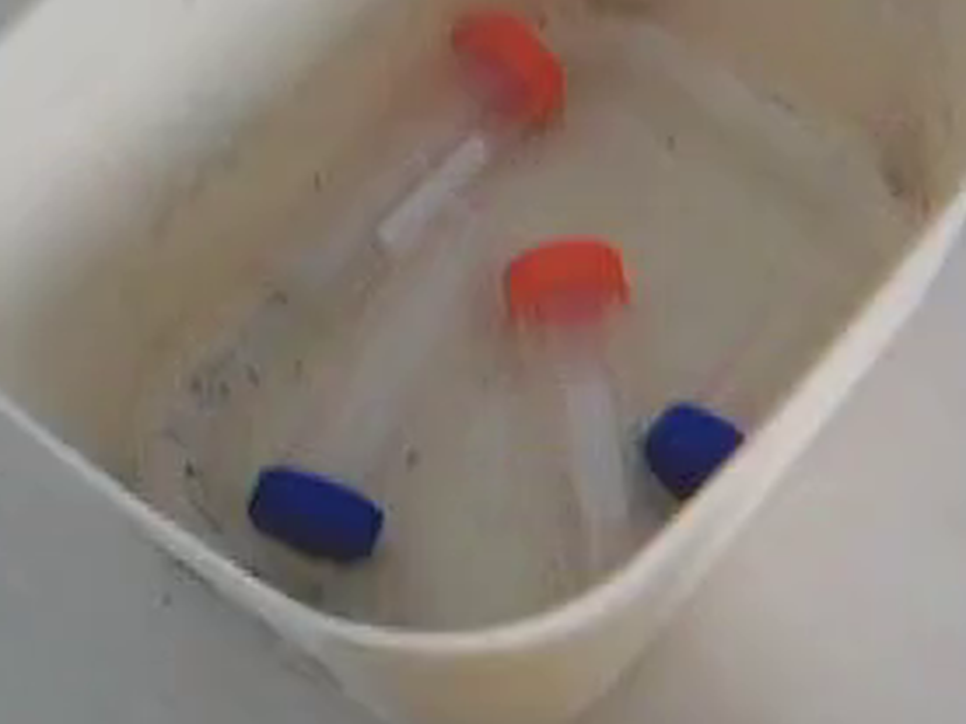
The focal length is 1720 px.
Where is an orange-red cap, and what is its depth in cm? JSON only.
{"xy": [505, 50], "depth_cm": 49.0}
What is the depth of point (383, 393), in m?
0.47
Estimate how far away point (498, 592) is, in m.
0.45
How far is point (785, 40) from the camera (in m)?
0.49
